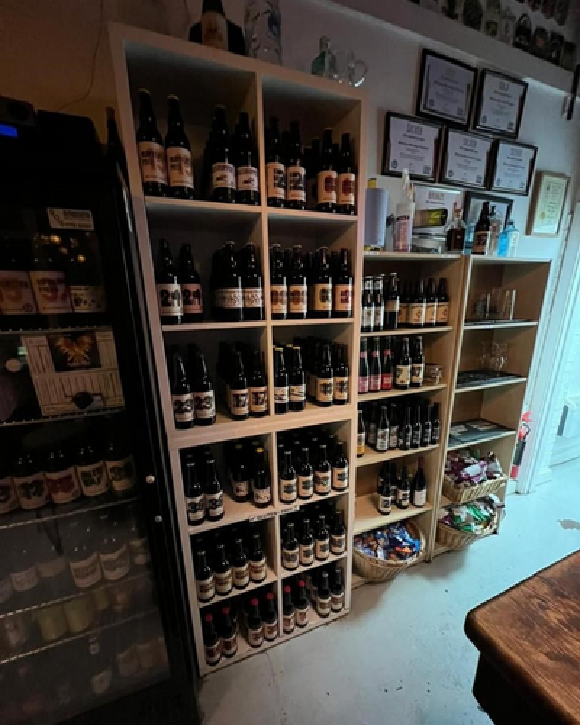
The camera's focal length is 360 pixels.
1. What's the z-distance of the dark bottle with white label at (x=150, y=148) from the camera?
~949 mm
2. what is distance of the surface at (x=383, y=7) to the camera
~1308 mm
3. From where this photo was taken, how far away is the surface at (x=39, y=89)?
~1052 mm
